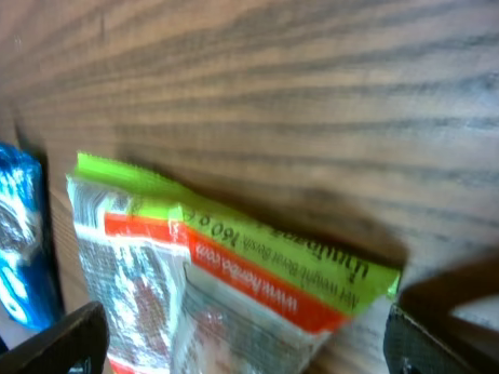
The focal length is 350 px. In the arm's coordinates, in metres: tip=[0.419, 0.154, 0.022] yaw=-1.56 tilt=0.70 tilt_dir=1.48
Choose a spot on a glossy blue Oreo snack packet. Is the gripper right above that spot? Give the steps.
Glossy blue Oreo snack packet: at (5, 185)
Spot straight below the gripper: (264, 304)
Offset right in the image ≈ -0.219 m
Offset up in the image ≈ -0.014 m, after correcting for the viewing angle (in raw pixels, the point is above the landing spot)
Image right, in the arm's axes = (cos(yaw), sin(yaw)) = (cos(-1.56), sin(-1.56)) = (0.011, -1.000)
Image up, in the arm's axes = (-sin(yaw), cos(yaw)) = (1.000, 0.011)
Move = offset right × image right + offset up × image up = -0.219 × (0.011, -1.000) + (-0.014) × (1.000, 0.011) = (-0.016, 0.219) m
Target = tip + move = (0.419, 0.154) + (-0.016, 0.219) = (0.403, 0.373) m
Length of the move = √((-0.016)² + 0.219²) = 0.220 m
Lined up (within 0.02 m)? 0.220 ≥ 0.02, so no
